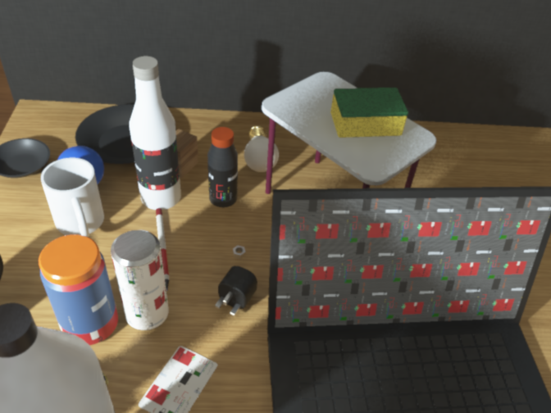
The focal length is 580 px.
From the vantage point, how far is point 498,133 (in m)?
1.04

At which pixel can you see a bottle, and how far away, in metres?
(222, 168), 0.814 metres

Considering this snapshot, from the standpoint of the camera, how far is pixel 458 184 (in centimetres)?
93.7

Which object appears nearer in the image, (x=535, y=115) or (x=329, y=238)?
(x=329, y=238)

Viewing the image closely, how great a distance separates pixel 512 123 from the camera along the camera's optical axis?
1054mm

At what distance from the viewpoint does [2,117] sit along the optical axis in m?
2.31

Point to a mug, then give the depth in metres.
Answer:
(73,199), 0.761 metres

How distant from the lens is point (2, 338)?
354 millimetres

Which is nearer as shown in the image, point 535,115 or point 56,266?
point 56,266

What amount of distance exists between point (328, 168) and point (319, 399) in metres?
0.41

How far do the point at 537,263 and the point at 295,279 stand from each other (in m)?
0.29

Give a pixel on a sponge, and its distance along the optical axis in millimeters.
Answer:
(368,112), 721 millimeters

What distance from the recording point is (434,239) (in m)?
0.66

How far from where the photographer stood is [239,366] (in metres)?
0.69

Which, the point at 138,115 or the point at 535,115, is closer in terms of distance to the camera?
the point at 138,115

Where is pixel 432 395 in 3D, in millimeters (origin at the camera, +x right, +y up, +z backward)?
(182, -218, -663)

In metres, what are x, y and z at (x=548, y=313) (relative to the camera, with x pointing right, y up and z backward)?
(0.368, -0.144, -0.768)

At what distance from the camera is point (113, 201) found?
2.846 ft

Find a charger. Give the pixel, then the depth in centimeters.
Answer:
(236,288), 71.5 centimeters

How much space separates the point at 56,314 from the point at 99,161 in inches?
10.65

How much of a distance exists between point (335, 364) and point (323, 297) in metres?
0.08
